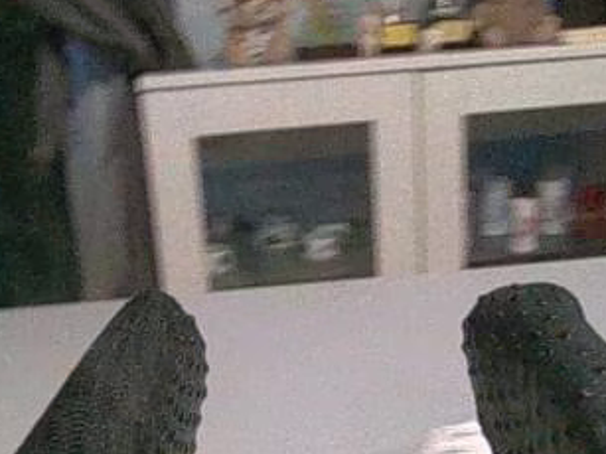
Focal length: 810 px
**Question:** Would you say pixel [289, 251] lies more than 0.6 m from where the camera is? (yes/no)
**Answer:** Yes

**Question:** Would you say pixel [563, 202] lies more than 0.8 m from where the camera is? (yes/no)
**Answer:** Yes

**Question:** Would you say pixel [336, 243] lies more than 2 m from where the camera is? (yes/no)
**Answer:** No

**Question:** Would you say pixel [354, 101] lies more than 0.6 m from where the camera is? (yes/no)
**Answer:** Yes

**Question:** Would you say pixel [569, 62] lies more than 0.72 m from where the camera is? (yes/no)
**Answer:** Yes

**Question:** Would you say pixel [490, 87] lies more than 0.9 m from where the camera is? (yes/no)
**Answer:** Yes

